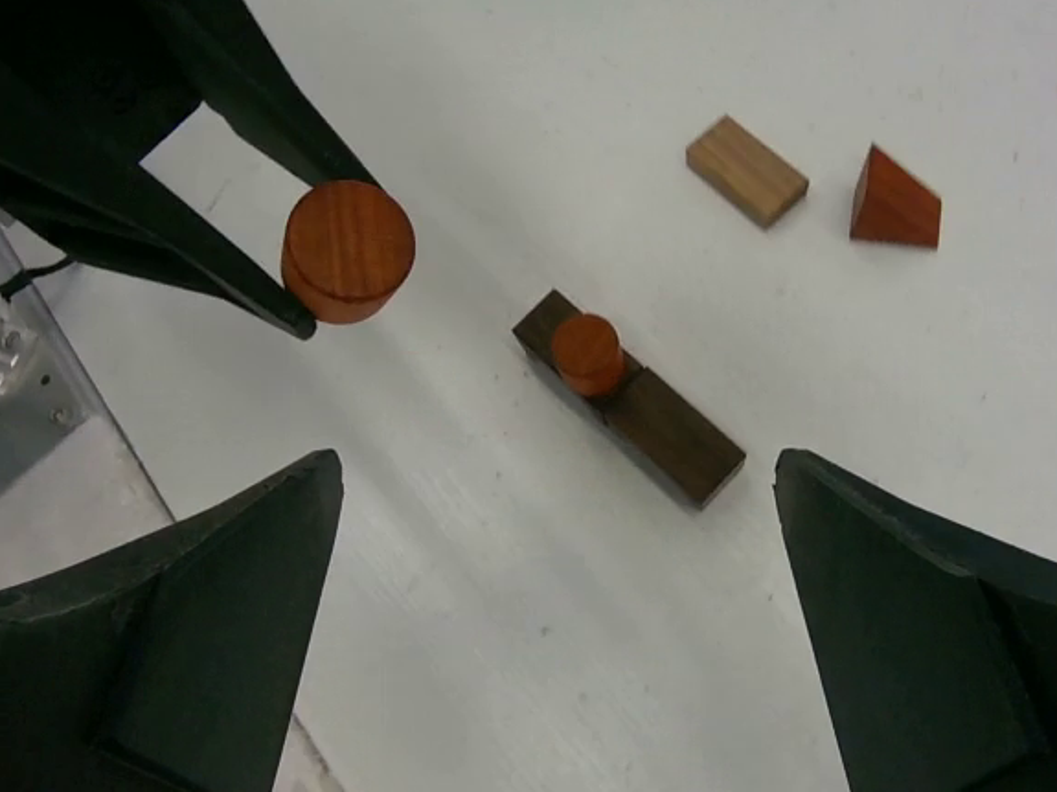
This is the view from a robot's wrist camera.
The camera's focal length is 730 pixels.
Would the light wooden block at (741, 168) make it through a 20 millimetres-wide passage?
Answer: nope
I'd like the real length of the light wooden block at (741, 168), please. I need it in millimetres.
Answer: 58 millimetres
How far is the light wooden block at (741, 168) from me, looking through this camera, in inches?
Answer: 14.2 inches
